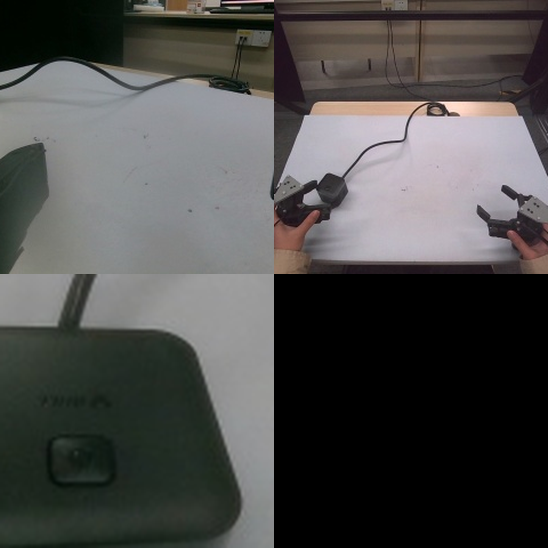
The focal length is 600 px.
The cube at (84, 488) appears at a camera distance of 11 cm.
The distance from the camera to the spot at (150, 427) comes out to 13 cm.
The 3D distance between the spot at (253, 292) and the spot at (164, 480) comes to 17 cm.
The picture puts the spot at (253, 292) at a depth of 27 cm.
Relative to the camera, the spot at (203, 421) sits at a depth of 13 cm.
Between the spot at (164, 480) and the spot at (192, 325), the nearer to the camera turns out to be the spot at (164, 480).
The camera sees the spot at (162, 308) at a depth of 25 cm.
